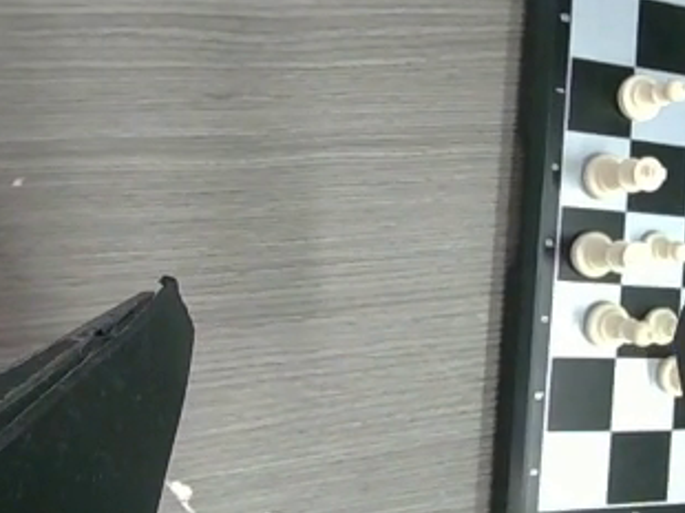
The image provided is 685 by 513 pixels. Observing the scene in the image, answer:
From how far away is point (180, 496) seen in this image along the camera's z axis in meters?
0.34

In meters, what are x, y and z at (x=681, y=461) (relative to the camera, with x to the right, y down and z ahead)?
(0.150, 0.091, 0.373)

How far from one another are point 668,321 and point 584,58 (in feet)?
0.39

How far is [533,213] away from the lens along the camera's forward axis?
35.3 centimetres

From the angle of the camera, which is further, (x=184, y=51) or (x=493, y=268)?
(x=493, y=268)

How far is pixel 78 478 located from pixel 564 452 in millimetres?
283

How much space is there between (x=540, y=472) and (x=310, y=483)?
94mm

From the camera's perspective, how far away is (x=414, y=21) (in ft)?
1.16

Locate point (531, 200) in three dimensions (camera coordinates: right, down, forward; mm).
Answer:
(79, -23, 354)

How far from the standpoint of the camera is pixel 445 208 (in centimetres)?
35.9

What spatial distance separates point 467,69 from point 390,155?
5.0 centimetres

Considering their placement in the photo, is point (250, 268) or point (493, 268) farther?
point (493, 268)

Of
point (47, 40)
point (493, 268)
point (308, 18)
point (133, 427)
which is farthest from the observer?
point (493, 268)

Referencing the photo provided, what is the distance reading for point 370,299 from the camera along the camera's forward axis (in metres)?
0.35

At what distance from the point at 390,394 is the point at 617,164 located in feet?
0.43

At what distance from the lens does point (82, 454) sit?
111 millimetres

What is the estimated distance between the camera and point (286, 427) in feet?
1.14

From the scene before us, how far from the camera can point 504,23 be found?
1.188 ft

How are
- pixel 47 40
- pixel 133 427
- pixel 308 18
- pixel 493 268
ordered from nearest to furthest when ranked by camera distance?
1. pixel 133 427
2. pixel 47 40
3. pixel 308 18
4. pixel 493 268

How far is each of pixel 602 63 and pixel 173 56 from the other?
6.88 inches

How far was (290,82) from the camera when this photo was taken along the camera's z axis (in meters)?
0.34

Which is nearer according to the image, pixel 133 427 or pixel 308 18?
pixel 133 427

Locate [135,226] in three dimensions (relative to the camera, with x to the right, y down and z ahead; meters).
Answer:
(-0.074, -0.011, 0.330)
